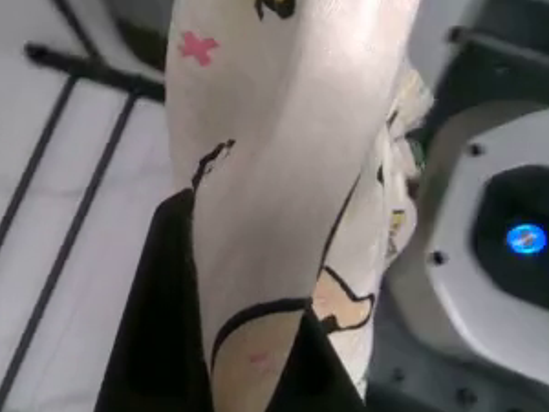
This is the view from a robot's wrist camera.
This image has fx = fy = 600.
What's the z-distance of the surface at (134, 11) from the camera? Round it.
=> 94 cm
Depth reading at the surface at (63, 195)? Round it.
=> 111 cm
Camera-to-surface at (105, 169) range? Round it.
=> 112 cm
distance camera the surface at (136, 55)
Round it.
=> 114 cm
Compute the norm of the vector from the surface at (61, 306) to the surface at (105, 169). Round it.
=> 28 cm
